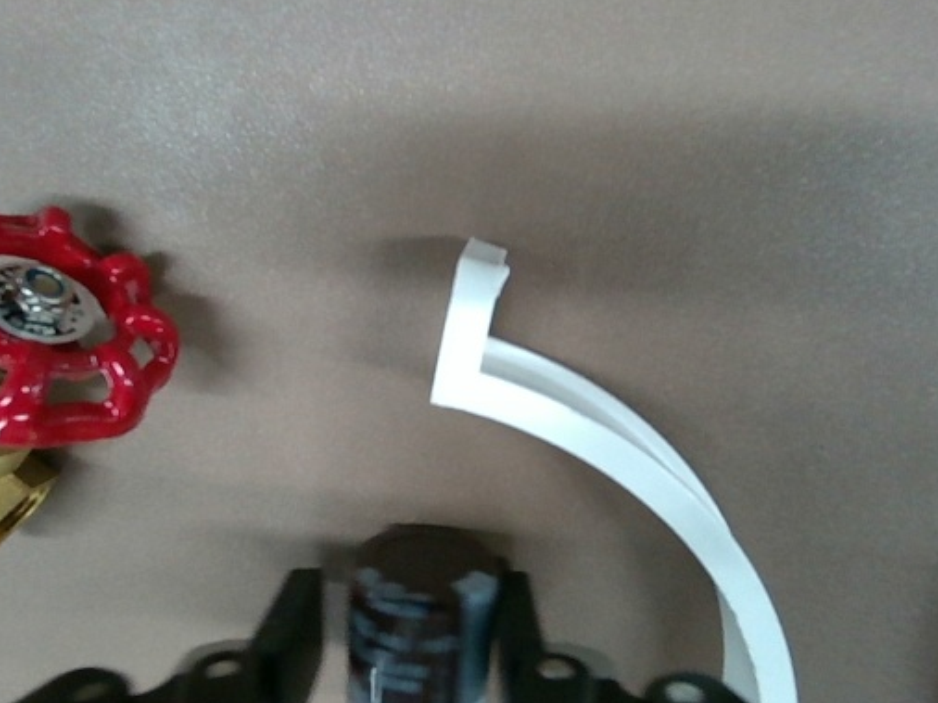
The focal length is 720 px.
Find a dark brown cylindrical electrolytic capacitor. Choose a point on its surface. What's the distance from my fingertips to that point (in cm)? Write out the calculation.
Where the fingertips would meet: pixel (405, 635), depth ≈ 16.4 cm
Dark brown cylindrical electrolytic capacitor: pixel (418, 644), depth ≈ 13.2 cm
Forward = object depth - fingertip depth = 13.2 - 16.4 = -3.2 cm
Right of the fingertips ≈ 0.4 cm
Down from the fingertips ≈ -1.1 cm
Total distance = √(forward² + right² + down²) = √((-3.2)² + 0.4² + (-1.1)²) = 3.4 cm
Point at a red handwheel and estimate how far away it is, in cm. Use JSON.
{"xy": [0, 331], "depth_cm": 11.2}
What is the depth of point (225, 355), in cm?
15.0
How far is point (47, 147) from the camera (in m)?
0.141
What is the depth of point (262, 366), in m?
0.150
